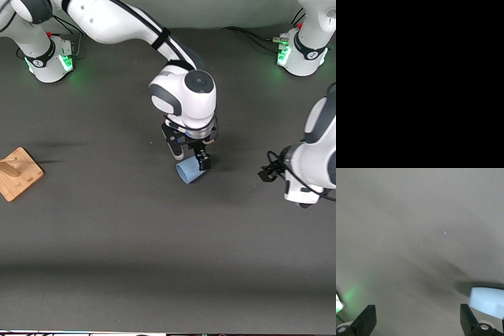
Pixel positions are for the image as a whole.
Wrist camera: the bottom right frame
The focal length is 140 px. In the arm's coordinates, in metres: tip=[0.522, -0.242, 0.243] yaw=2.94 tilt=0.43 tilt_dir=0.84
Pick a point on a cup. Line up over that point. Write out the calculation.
Cup: pixel (493, 302)
Going straight down, the gripper lands at: (444, 241)
Error right in the picture ≈ 0.136 m
Error up in the picture ≈ -0.138 m
Picture right, in the arm's axes = (cos(yaw), sin(yaw)) = (cos(2.94), sin(2.94)) = (-0.980, 0.200)
Picture up, in the arm's axes = (-sin(yaw), cos(yaw)) = (-0.200, -0.980)
Move = error right × picture right + error up × picture up = 0.136 × (-0.980, 0.200) + (-0.138) × (-0.200, -0.980) = (-0.106, 0.162) m
New position = tip + move = (0.522, -0.242) + (-0.106, 0.162) = (0.416, -0.080) m
Length of the move = √((-0.106)² + 0.162²) = 0.194 m
Lined up before moving (within 0.02 m)? 0.194 ≥ 0.02, so no
